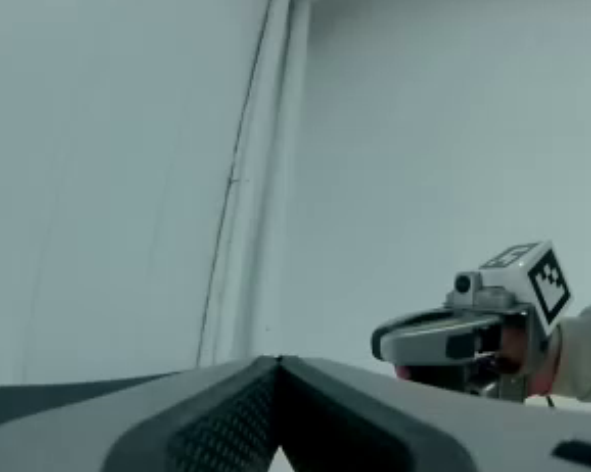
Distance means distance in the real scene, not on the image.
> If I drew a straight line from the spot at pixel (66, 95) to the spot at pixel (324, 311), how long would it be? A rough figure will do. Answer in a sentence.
The distance of the spot at pixel (66, 95) from the spot at pixel (324, 311) is about 1.04 m.
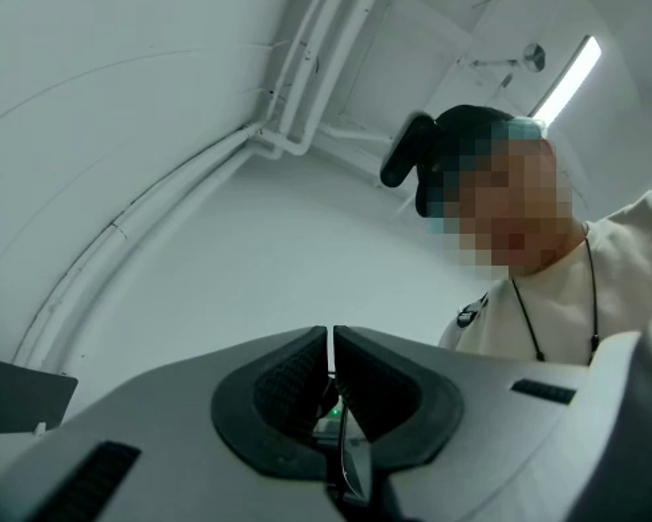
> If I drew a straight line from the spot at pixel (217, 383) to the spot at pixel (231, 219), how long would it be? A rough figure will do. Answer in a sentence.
The distance of the spot at pixel (217, 383) from the spot at pixel (231, 219) is about 1.33 m.
